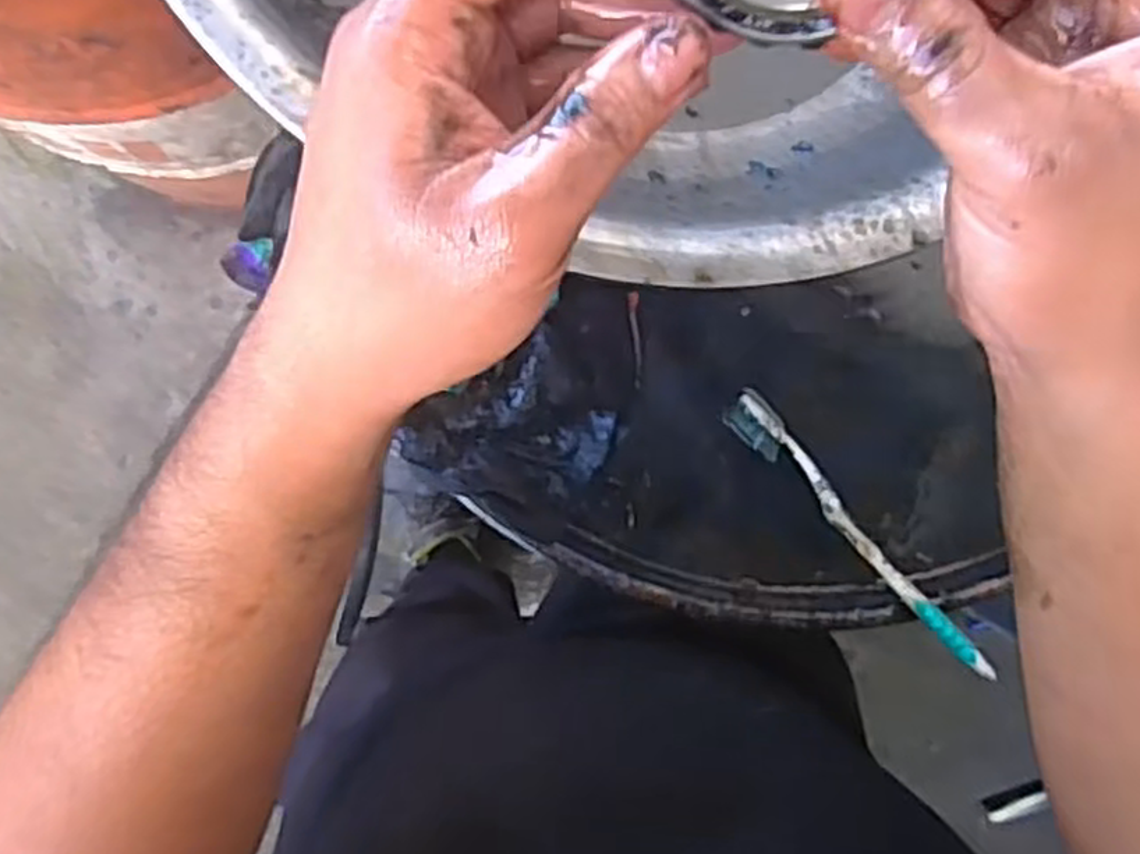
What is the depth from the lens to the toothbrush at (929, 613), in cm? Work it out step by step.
Edge pixels: (739, 395), (990, 683)
Actual size across the view ≈ 19.4 cm
Apparent size = sqrt((990 - 739)^2 + (683 - 395)^2) = 382 px
Focal length ≈ 1020 px
Distance from the camera = focal length * actual size / apparent size = 1020 * 19.4 / 382 = 51.8 cm
